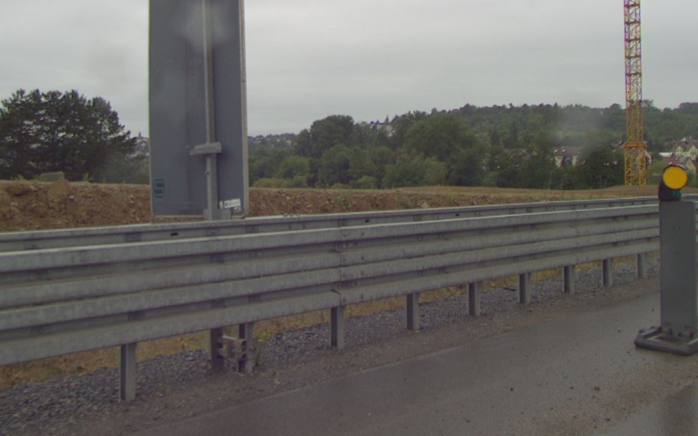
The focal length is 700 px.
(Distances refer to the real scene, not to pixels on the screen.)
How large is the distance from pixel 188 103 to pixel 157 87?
1.53 ft

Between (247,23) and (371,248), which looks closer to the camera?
(247,23)

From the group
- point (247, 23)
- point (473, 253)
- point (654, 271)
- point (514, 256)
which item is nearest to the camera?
point (247, 23)

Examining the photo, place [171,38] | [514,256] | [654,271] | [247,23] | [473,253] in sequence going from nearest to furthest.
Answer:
1. [247,23]
2. [171,38]
3. [473,253]
4. [514,256]
5. [654,271]

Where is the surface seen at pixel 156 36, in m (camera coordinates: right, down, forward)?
(-1.71, -1.55, 5.96)

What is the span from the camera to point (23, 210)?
1159cm

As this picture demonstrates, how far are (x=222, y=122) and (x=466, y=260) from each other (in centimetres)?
290

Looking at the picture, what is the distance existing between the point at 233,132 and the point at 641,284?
250 inches

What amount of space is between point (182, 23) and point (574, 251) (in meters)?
5.38

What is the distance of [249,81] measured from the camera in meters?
5.34

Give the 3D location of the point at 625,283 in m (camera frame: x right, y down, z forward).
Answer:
(3.52, 0.78, 9.60)

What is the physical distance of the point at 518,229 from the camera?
7820 millimetres

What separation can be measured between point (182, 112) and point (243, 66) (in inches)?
31.7

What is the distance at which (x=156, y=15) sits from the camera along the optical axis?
5.94 m

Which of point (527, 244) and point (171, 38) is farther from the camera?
point (527, 244)

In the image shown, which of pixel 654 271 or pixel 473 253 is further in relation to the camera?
pixel 654 271

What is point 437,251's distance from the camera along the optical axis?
22.1 feet

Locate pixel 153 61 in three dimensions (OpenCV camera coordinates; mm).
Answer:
(-1729, -1320, 5930)

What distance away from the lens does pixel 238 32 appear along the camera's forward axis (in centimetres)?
530

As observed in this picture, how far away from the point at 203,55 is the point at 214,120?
0.57 meters

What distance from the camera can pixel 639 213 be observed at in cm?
997

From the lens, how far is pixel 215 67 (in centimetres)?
543

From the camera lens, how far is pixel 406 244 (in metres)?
6.41
